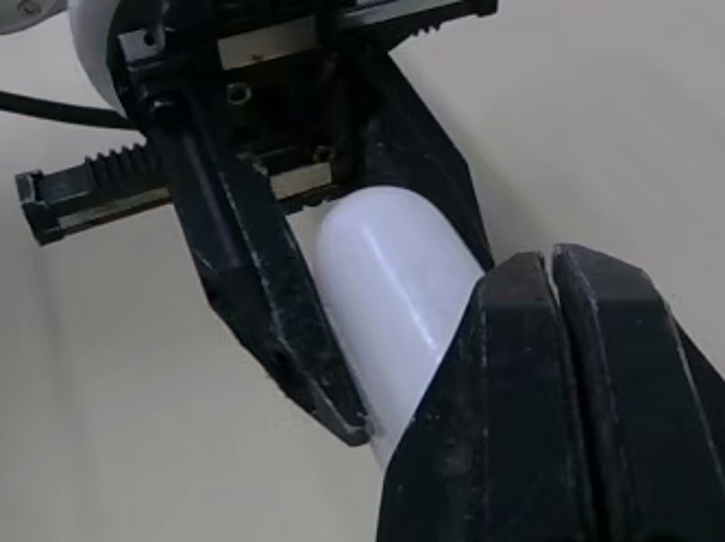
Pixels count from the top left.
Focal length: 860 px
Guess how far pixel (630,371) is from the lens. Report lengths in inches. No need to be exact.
Roughly 3 in.
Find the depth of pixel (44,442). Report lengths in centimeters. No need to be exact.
About 29 cm.
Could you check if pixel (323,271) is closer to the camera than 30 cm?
yes
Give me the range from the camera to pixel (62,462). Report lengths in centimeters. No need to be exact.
Roughly 28 cm from the viewpoint.
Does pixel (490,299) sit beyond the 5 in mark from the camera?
no
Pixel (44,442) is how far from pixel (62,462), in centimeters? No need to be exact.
Approximately 1 cm.
